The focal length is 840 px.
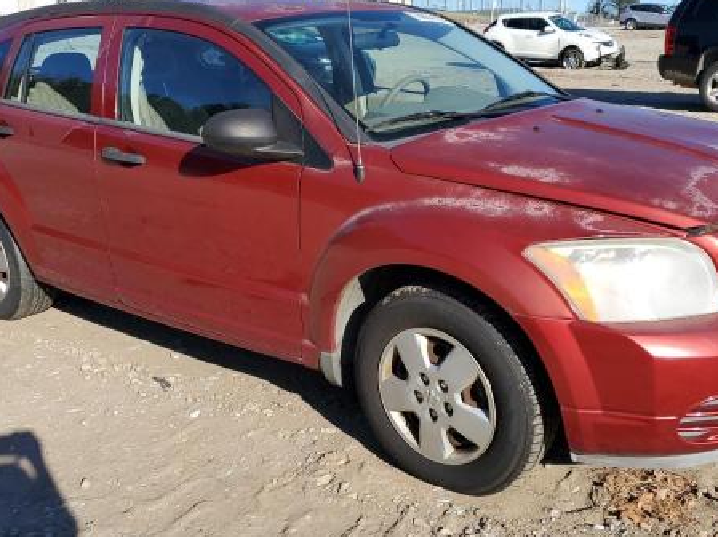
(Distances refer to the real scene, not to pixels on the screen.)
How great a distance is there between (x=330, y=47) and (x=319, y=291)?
1.06m

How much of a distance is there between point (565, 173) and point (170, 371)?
2286 mm

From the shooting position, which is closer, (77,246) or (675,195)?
(675,195)

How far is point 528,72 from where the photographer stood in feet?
14.0

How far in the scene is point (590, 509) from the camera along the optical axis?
9.52ft

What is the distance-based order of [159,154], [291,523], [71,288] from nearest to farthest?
[291,523]
[159,154]
[71,288]

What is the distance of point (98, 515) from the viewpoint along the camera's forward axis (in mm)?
3047

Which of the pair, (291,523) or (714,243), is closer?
(714,243)

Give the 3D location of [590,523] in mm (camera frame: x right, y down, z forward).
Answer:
(782, 859, 2823)

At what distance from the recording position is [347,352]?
10.6 feet

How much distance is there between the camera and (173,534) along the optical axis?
292 centimetres

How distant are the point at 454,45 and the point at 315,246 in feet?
5.05

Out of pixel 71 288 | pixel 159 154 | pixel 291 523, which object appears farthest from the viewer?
pixel 71 288

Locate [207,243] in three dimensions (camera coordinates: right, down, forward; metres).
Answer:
(-0.62, -0.10, 3.48)

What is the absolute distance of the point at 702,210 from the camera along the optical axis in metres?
2.57

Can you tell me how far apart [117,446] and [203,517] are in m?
0.69

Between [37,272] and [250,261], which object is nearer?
[250,261]

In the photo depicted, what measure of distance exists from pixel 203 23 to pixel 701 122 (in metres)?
2.23

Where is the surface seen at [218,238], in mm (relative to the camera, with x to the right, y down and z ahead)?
(-569, -121, 3432)

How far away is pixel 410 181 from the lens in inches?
113

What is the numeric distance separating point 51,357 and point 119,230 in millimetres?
974

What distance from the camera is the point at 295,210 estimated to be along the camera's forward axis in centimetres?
315

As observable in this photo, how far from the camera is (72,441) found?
3.56 meters
